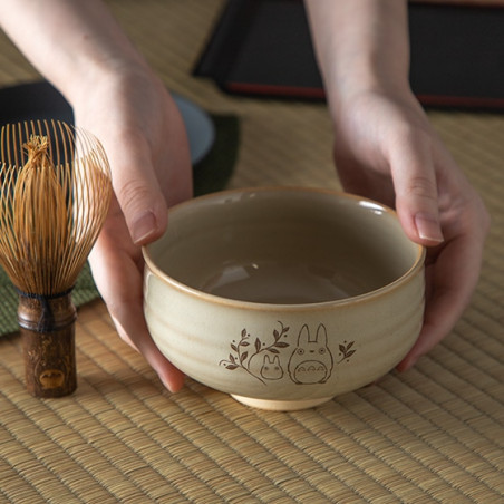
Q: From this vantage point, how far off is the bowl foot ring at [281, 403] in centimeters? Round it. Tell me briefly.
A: Close to 64 cm.
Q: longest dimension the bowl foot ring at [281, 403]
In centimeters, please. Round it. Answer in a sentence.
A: I'd put the bowl foot ring at [281, 403] at 5 cm.
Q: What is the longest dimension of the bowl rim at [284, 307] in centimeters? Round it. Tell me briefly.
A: Roughly 12 cm at its longest.
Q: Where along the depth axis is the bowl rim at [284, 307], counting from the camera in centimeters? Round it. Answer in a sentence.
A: I'd estimate 58 cm.
